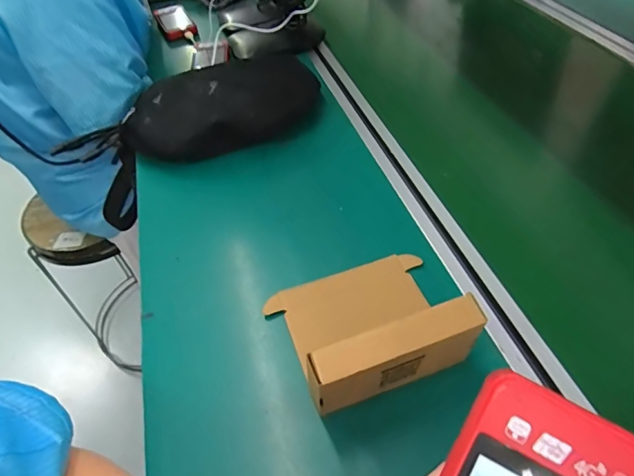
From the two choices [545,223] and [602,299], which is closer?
[602,299]

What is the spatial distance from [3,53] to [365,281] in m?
0.606

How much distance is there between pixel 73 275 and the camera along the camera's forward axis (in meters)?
1.263

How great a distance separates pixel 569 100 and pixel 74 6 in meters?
0.970

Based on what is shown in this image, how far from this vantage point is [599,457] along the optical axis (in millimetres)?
157

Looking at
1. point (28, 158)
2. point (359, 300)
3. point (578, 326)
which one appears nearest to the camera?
point (359, 300)

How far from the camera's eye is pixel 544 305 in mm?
1168

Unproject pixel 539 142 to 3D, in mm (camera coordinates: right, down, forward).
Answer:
(547, -235, 1120)

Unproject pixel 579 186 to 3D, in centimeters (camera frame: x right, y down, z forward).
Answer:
(61.3, -12.1, 106.4)

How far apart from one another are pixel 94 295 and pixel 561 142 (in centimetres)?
130.2

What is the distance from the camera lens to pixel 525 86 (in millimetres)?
1084

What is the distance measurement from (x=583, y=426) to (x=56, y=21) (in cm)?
74.8

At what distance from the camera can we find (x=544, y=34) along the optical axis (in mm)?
998

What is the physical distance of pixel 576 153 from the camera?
3.441ft

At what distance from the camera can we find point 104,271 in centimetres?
131.2

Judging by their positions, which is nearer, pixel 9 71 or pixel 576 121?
pixel 9 71

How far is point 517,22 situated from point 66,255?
1.085 metres

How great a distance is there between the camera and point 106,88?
67.3 cm

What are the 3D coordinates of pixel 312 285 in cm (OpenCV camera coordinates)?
(-0.4, 4.6, 44.5)

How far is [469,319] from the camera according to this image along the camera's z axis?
32.3 cm

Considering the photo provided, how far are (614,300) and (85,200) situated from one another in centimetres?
110.6

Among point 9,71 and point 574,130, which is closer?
point 9,71

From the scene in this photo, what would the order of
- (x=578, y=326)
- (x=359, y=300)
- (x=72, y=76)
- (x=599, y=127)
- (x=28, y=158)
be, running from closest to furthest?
(x=359, y=300), (x=72, y=76), (x=28, y=158), (x=599, y=127), (x=578, y=326)
